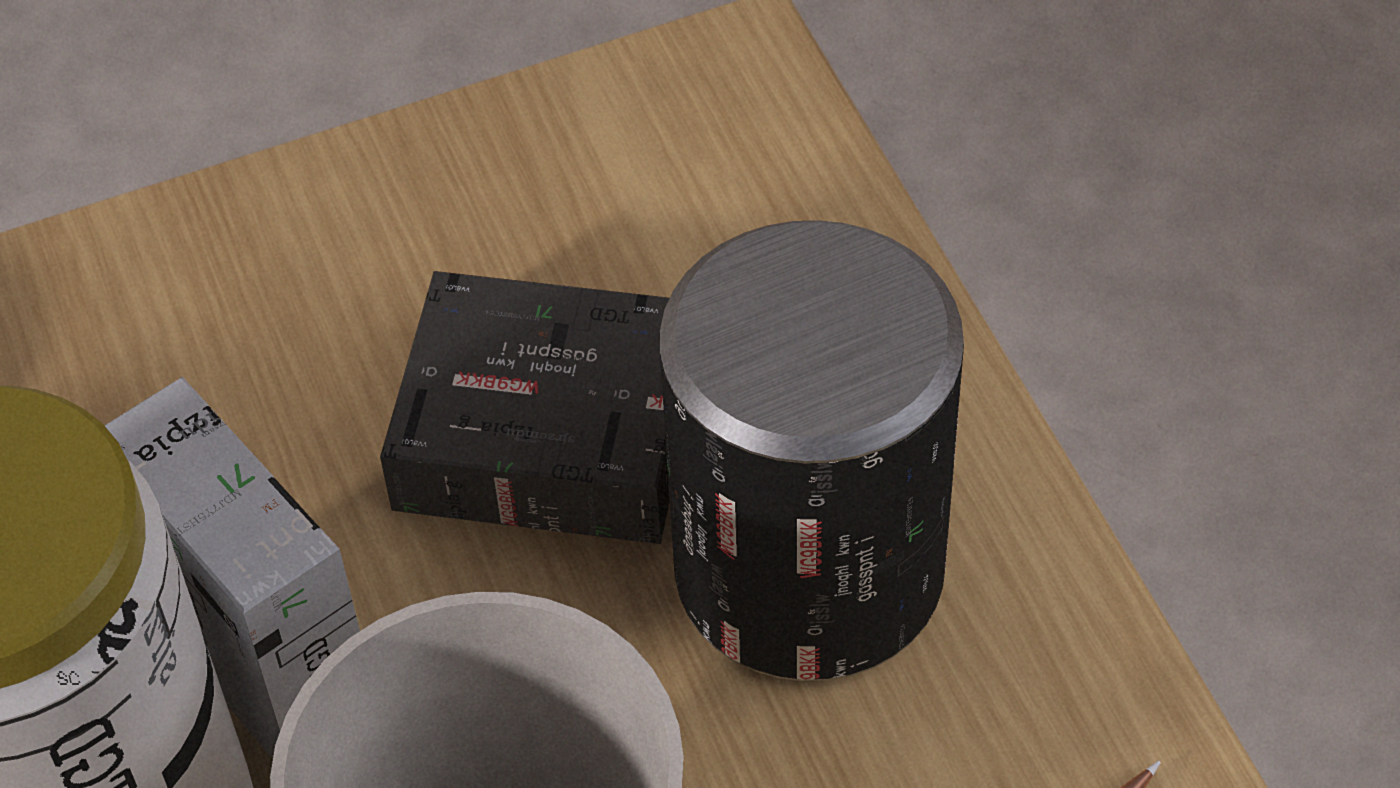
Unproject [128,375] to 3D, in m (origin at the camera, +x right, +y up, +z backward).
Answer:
(-0.167, 0.005, -0.788)

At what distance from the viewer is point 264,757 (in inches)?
27.99

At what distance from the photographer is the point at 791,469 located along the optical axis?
2.090ft

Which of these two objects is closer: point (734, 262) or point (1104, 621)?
point (734, 262)

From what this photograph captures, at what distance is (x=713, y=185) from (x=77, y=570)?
0.305 meters

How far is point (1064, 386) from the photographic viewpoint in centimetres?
179.3

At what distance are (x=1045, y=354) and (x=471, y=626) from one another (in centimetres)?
122.1

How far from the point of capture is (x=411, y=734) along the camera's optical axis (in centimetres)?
64.3

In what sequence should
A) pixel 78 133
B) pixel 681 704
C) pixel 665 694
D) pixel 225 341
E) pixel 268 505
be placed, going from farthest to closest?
pixel 78 133
pixel 225 341
pixel 681 704
pixel 268 505
pixel 665 694

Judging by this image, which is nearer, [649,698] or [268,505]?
[649,698]

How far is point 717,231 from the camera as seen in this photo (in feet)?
2.671

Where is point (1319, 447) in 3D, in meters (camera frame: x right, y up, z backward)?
(0.404, -0.035, -1.758)

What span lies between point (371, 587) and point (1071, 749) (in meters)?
0.195

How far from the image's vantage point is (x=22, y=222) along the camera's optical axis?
1.904m

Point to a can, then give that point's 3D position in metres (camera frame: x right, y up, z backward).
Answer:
(810, 445), at (0.026, -0.012, -0.633)

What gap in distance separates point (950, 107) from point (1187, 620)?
45.3 cm

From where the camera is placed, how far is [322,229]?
81.9 centimetres

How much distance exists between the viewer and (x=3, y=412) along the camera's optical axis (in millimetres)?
596
